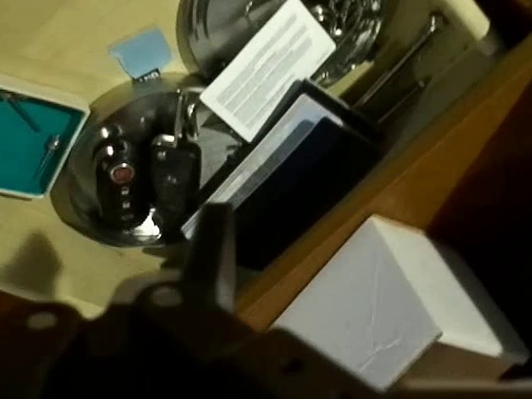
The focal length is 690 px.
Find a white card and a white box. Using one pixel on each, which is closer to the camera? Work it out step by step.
White card: pixel (292, 45), depth ~ 43.3 cm
White box: pixel (393, 309), depth ~ 35.7 cm
Depths: 35.7 < 43.3
Closer: white box
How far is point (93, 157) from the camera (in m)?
0.435
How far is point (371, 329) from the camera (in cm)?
36.3
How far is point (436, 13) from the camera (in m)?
0.464
